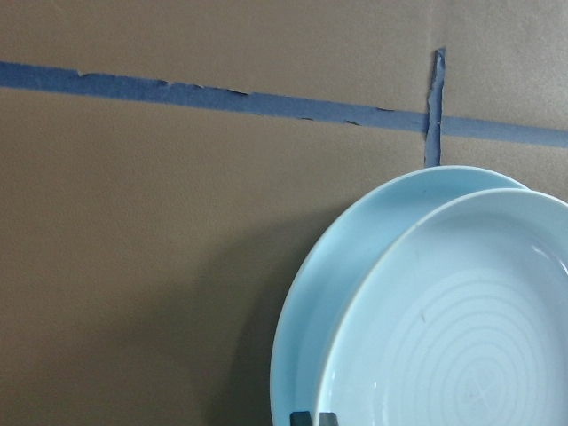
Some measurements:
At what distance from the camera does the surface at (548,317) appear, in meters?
Seen from the camera, the surface at (548,317) lies at a depth of 0.198 m.
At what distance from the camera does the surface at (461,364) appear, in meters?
Seen from the camera, the surface at (461,364) lies at a depth of 0.185 m.
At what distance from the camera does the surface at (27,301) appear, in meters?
Seen from the camera, the surface at (27,301) lies at a depth of 0.158 m.
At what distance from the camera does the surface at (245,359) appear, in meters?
Seen from the camera, the surface at (245,359) lies at a depth of 0.184 m.
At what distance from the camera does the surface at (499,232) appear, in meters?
Seen from the camera, the surface at (499,232) lies at a depth of 0.182 m.
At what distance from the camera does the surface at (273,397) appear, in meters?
Seen from the camera, the surface at (273,397) lies at a depth of 0.188 m.
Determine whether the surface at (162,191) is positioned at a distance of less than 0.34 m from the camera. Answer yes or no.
yes
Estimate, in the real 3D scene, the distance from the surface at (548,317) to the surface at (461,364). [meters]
The real-world distance between the surface at (548,317) and the surface at (461,364) is approximately 0.051 m.
